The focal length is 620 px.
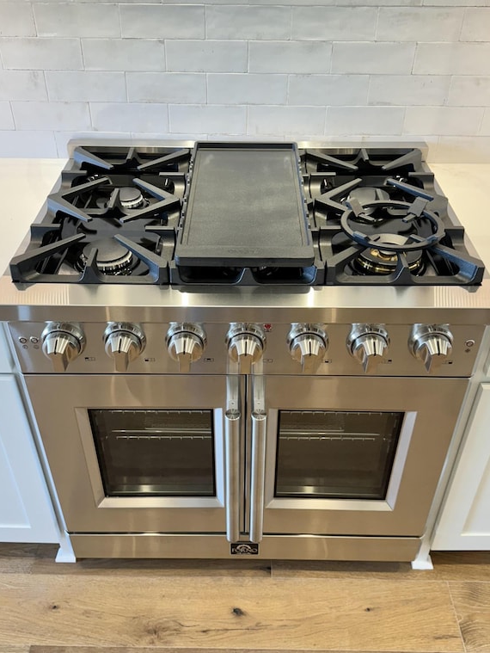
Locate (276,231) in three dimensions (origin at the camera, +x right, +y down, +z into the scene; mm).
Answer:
(63, -191, 1262)

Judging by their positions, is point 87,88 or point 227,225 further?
point 87,88

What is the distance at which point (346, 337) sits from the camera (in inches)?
48.1

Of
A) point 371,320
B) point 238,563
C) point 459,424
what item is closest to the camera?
point 371,320

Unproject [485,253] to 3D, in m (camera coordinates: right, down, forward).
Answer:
(0.52, -0.16, 1.35)

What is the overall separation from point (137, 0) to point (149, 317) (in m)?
0.85

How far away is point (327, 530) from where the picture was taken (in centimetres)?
162

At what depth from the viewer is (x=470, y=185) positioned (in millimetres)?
1622

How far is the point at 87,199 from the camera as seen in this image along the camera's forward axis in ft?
4.90

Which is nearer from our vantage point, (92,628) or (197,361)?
(197,361)

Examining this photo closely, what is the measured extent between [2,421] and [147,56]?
0.97 m

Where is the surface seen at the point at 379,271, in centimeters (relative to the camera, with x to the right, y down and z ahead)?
(27, -11, 127)

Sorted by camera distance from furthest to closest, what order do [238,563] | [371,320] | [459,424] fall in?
[238,563] → [459,424] → [371,320]

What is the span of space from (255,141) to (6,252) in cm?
74

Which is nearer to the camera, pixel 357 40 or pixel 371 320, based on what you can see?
pixel 371 320

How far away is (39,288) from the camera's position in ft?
3.91

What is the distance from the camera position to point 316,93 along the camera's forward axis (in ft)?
5.38

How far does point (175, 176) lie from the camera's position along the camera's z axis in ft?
4.98

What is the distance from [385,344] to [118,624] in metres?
1.06

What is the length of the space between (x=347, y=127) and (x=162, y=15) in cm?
55

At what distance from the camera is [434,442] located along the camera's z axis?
142cm

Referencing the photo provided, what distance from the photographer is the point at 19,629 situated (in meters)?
1.62

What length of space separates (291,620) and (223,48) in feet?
4.90
